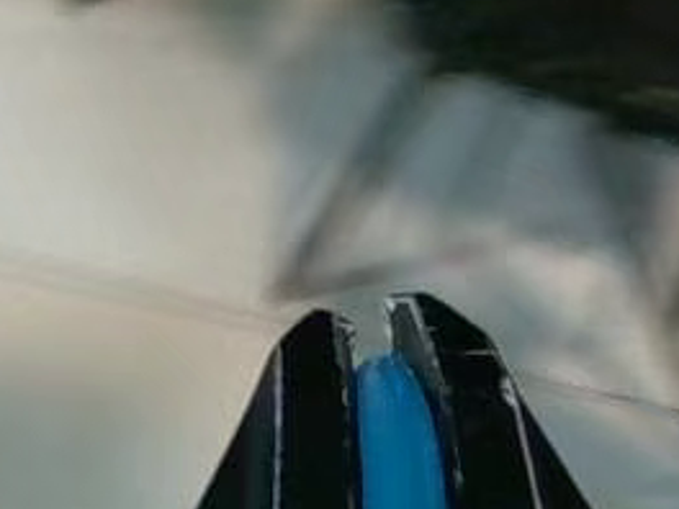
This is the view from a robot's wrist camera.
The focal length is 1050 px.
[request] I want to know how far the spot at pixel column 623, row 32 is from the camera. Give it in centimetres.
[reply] About 78.9 cm.
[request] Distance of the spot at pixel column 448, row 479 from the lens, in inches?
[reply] About 3.2 in.
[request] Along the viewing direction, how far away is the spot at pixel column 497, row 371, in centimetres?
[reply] About 9.2 cm.
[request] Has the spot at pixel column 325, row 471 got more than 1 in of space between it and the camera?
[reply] Yep.
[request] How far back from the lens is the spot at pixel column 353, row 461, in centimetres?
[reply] About 8.2 cm.
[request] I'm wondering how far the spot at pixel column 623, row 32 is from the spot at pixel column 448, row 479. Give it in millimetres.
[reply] About 761 mm.
